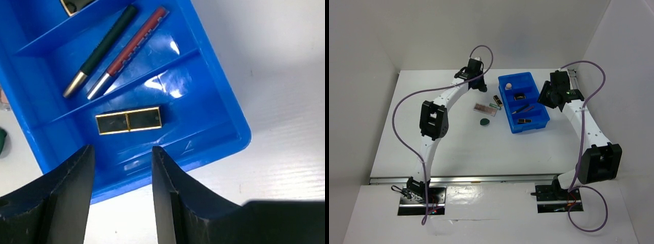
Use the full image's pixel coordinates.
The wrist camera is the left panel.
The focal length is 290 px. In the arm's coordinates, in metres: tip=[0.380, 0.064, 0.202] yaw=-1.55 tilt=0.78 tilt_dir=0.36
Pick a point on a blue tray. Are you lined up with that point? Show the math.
Blue tray: at (199, 98)
Spot straight below the gripper: (180, 109)
Error right in the image: about 0.021 m
Error up in the image: about 0.013 m
Image right, in the arm's axes = (cos(yaw), sin(yaw)) = (cos(-1.55), sin(-1.55)) = (0.021, -1.000)
Image up, in the arm's axes = (-sin(yaw), cos(yaw)) = (1.000, 0.021)
Move = error right * image right + error up * image up = 0.021 * (0.021, -1.000) + 0.013 * (1.000, 0.021) = (0.013, -0.021) m
Goal = tip + move = (0.380, 0.064) + (0.013, -0.021) = (0.393, 0.043) m
Distance to move = sqrt(0.013^2 + (-0.021)^2) = 0.025 m
Lined up (within 0.02 m)? 0.025 >= 0.02, so no
